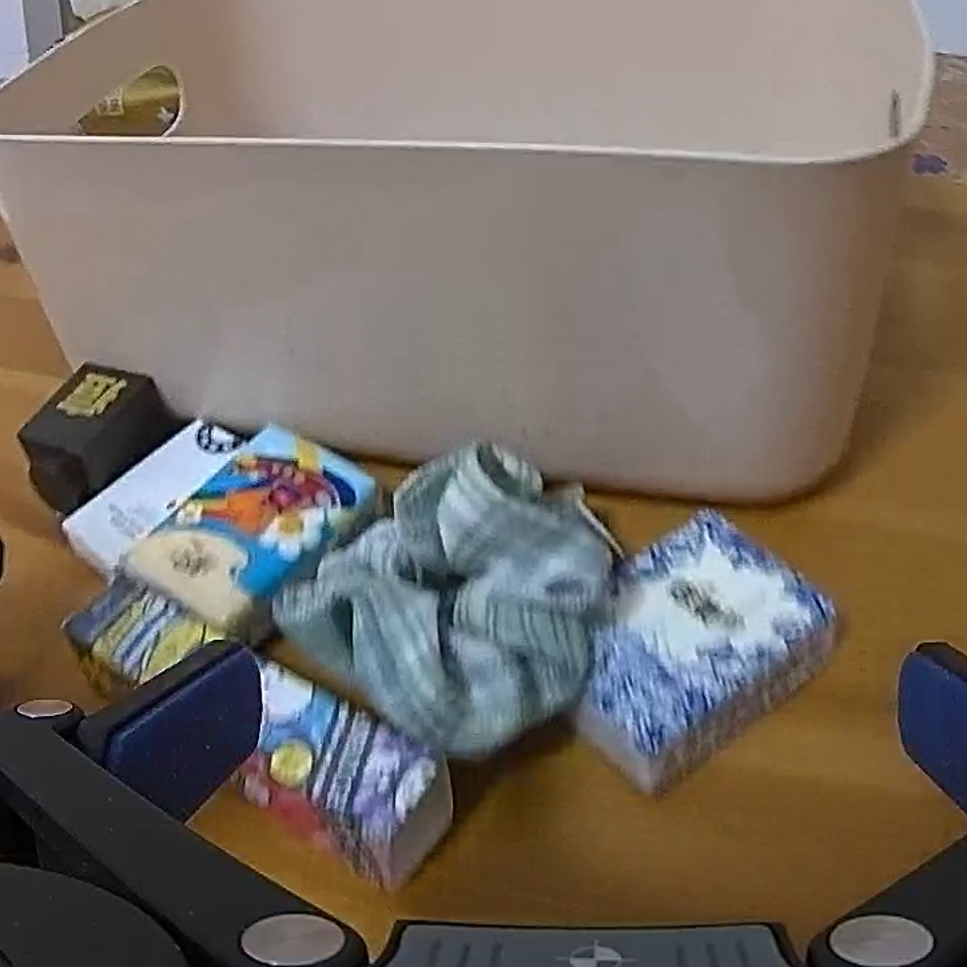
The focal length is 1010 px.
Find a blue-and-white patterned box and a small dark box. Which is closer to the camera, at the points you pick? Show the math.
Blue-and-white patterned box: pixel (715, 631), depth: about 23.2 cm
Small dark box: pixel (106, 420), depth: about 28.6 cm
Depths: 23.2 < 28.6
Closer to the camera: blue-and-white patterned box
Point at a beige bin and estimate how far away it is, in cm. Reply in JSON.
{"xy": [573, 203], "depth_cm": 21.9}
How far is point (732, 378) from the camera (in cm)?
24.9
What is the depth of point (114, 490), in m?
0.286
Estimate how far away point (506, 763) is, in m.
0.231
